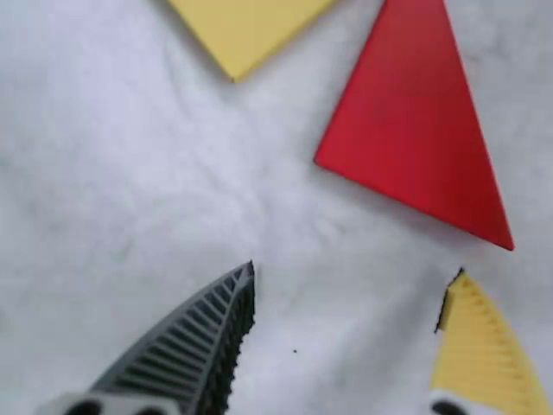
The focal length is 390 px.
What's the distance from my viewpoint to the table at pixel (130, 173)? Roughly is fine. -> About 13 centimetres
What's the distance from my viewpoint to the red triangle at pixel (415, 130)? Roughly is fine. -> About 12 centimetres
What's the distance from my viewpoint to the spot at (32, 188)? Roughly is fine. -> About 14 centimetres
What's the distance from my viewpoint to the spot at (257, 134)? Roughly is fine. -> About 13 centimetres
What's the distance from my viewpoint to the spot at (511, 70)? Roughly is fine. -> About 12 centimetres
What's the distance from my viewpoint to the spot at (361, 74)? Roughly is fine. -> About 11 centimetres
